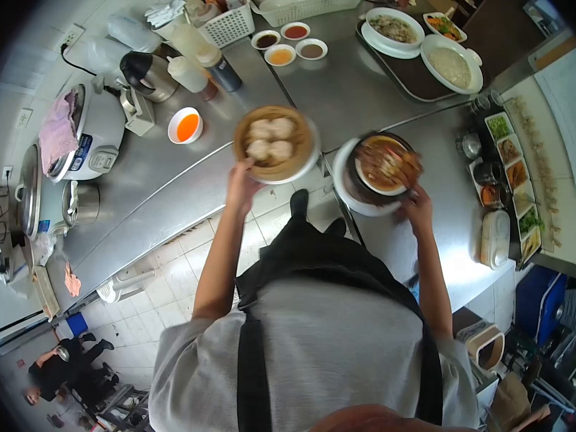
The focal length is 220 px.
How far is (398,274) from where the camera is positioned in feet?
1.639

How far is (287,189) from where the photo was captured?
133.0 cm

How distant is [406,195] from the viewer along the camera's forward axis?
1.529ft

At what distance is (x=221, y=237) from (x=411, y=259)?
459mm

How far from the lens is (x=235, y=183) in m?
0.436

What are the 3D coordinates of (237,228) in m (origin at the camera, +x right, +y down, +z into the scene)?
(-0.101, 0.024, 0.437)

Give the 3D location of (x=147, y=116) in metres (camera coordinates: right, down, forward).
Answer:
(-0.447, -0.320, 0.547)

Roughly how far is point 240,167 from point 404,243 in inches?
16.86

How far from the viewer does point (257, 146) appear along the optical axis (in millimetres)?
442

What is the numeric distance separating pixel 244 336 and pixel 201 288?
238 millimetres

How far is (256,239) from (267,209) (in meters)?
0.204

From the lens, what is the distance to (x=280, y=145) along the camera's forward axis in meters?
0.434

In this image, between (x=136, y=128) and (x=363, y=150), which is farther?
(x=136, y=128)

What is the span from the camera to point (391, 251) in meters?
0.501

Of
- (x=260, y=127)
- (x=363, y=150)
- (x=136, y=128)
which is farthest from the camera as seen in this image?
(x=136, y=128)

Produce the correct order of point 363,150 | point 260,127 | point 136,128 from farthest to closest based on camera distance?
point 136,128
point 260,127
point 363,150

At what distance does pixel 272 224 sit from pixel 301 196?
25.3 cm

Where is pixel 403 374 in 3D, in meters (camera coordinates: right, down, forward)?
(0.114, 0.155, 0.155)

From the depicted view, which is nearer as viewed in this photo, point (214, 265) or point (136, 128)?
point (214, 265)

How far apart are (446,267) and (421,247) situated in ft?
0.616

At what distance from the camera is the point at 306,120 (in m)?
0.445

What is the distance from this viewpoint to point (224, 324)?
0.213 m
